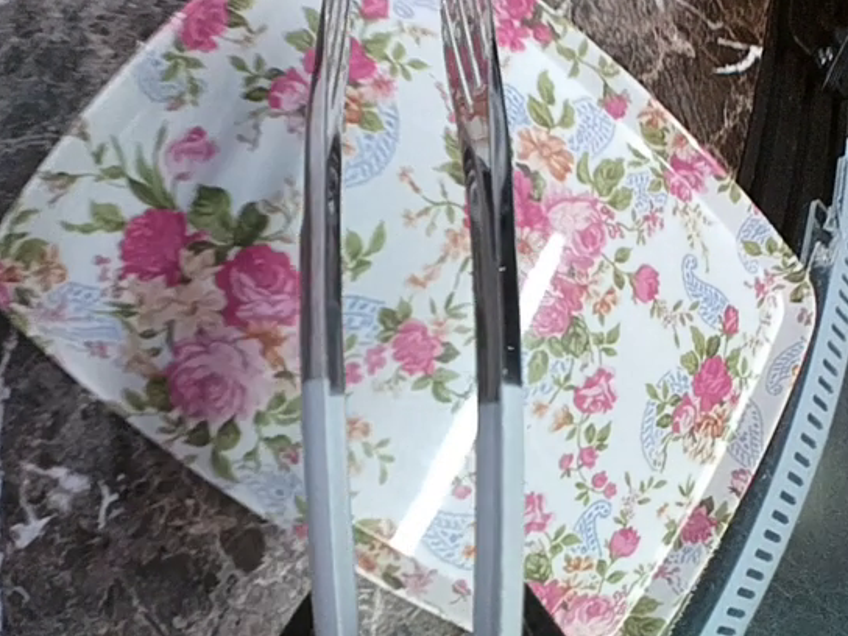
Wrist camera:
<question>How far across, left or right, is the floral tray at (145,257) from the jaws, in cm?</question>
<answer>That's 8.9cm to the left.</answer>
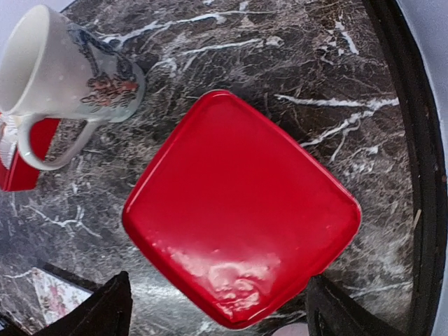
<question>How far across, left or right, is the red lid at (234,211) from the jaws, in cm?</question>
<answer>That's 1.4cm to the right.</answer>
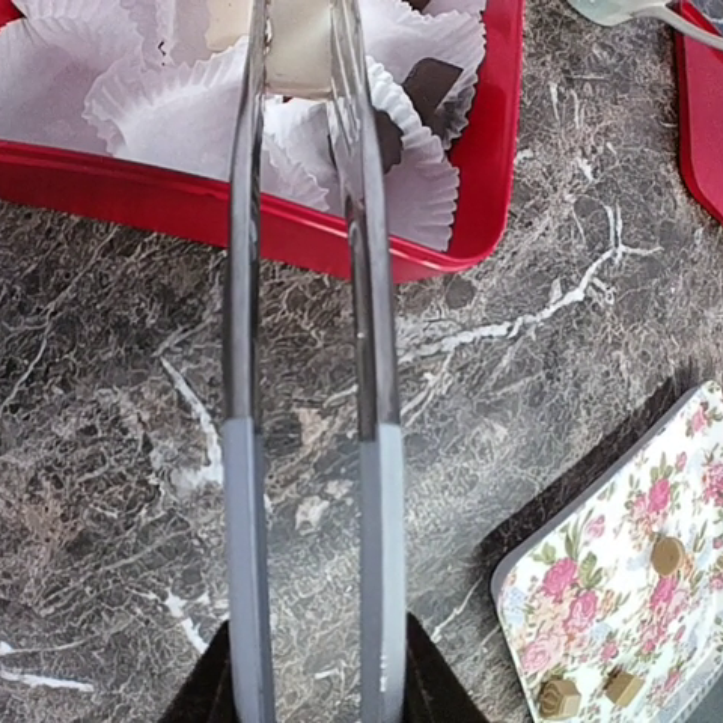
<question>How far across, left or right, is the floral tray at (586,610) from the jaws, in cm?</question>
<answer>That's 16.2cm to the right.</answer>
